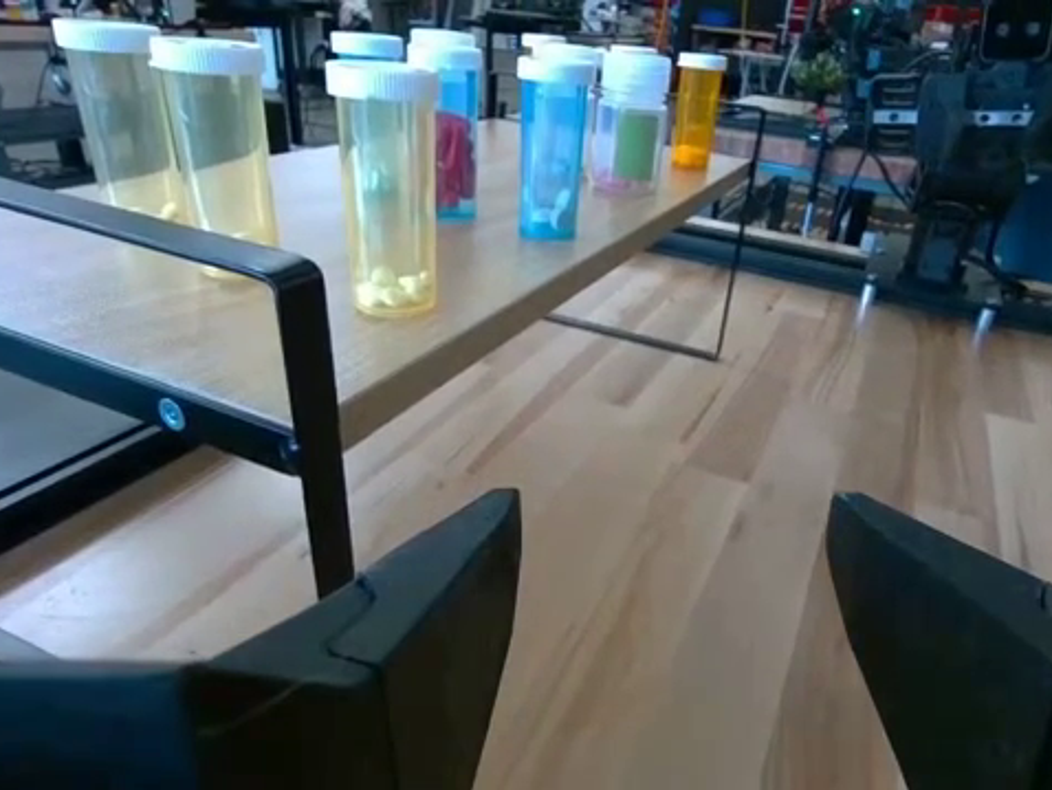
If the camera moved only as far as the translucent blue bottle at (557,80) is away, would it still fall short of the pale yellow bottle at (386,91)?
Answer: no
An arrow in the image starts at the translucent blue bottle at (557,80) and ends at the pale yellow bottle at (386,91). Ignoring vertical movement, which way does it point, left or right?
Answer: left
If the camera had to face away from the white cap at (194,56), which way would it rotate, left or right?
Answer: right
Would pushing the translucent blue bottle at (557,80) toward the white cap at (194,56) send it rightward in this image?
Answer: no
